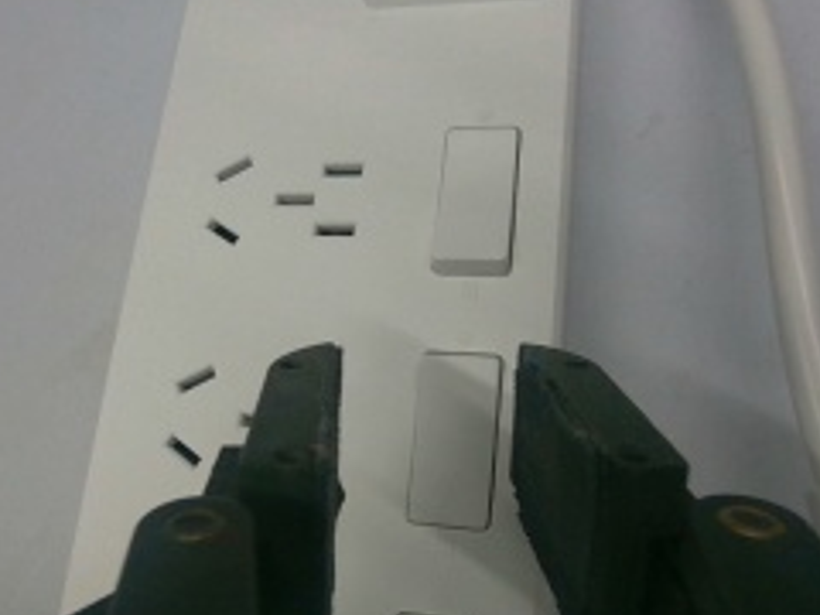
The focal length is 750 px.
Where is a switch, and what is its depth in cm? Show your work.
Location: (469, 227)
Endpoints: (438, 199), (513, 203)
Apparent size = sqrt((513 - 438)**2 + (203 - 199)**2) = 75 px
True size ~ 1.3 cm
Depth = focal length * true size / apparent size = 750 * 1.3 / 75 = 13.0 cm
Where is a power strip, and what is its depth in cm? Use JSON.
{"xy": [353, 216], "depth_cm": 14.0}
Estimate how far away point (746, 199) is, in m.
0.147
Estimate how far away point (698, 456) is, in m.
0.137
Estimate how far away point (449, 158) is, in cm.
13.8
